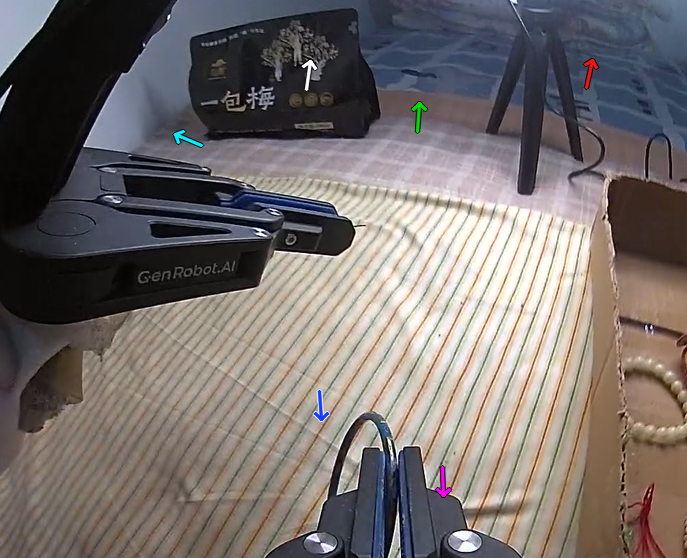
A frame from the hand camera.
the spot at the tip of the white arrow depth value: 43.7 cm
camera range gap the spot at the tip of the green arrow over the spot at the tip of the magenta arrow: 43.6 cm
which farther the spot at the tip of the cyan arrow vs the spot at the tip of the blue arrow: the spot at the tip of the cyan arrow
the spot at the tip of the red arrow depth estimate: 78.3 cm
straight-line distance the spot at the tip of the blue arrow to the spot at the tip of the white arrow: 39.4 cm
